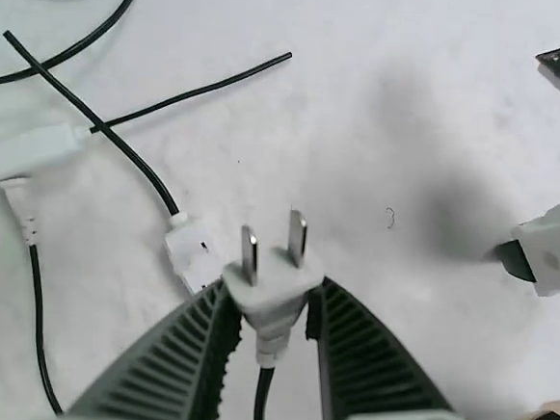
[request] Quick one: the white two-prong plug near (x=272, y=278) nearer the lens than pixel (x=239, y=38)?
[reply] Yep.
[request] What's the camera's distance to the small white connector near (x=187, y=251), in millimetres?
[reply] Approx. 263 mm.
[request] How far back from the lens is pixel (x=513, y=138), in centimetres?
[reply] Approx. 30.8 cm.
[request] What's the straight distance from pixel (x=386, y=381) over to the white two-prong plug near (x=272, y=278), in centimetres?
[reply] Approx. 4.2 cm.
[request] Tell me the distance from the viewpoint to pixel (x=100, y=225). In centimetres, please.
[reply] Approx. 26.4 cm.
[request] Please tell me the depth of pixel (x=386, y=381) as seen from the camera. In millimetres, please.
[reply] Approx. 92 mm.
